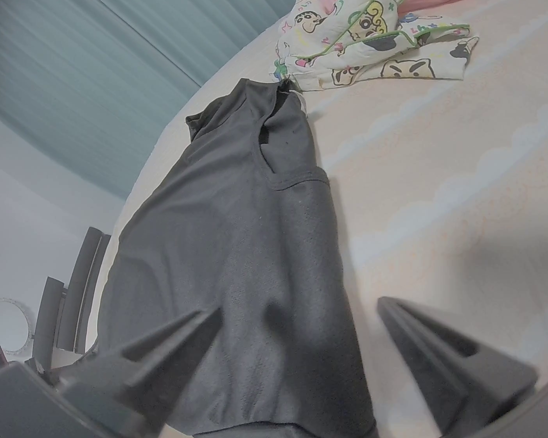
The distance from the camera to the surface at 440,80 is 10 cm.
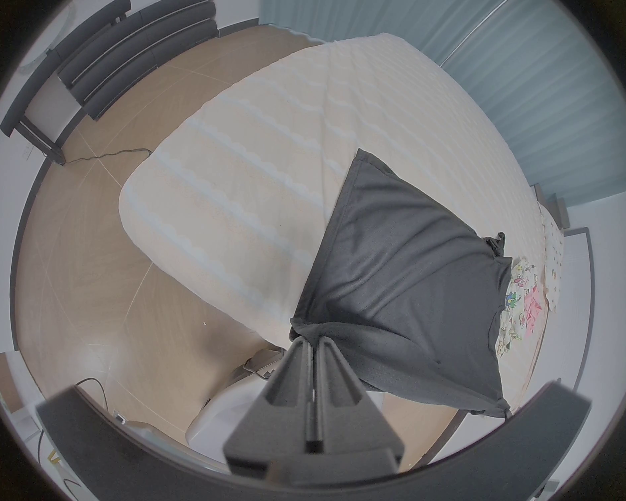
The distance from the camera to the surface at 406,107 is 34 cm.
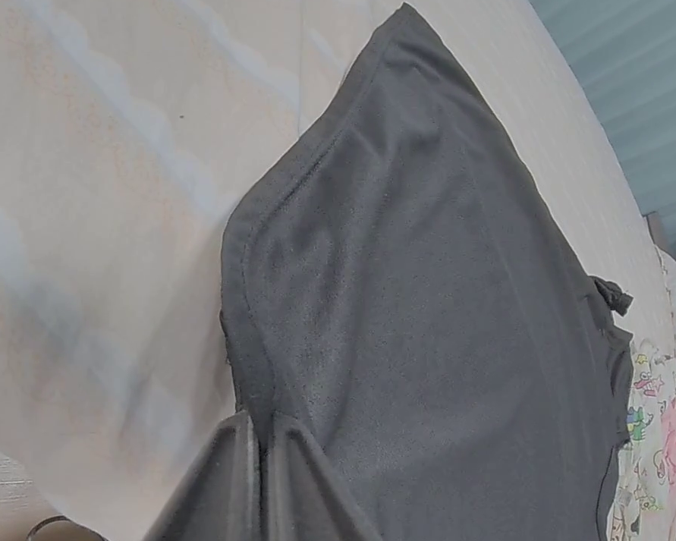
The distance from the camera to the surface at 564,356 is 37 cm.
